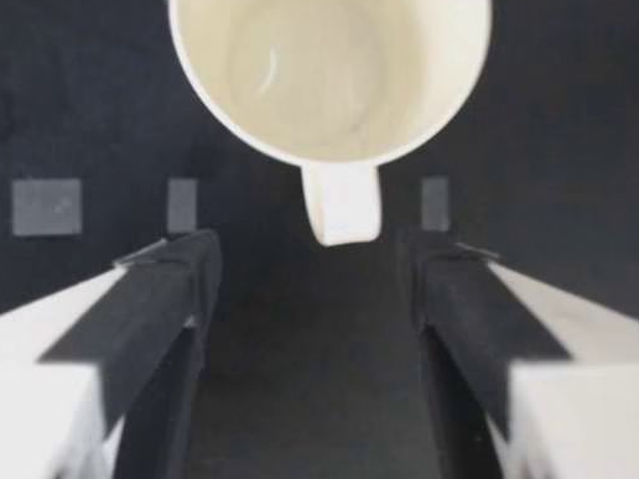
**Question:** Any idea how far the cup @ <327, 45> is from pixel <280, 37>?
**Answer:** About 17 millimeters apart.

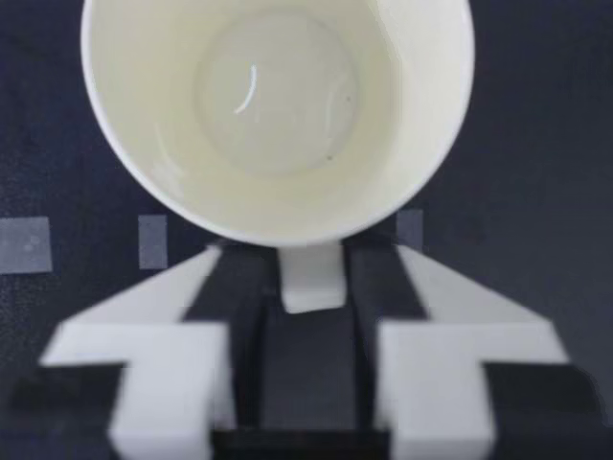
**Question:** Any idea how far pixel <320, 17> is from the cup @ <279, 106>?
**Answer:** About 32 millimeters apart.

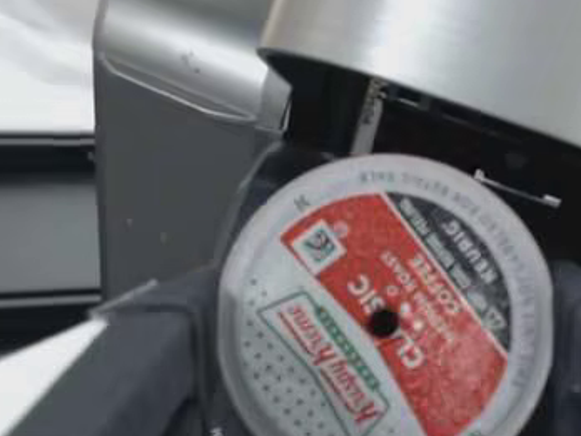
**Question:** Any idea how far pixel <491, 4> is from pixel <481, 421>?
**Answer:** About 72 millimeters apart.

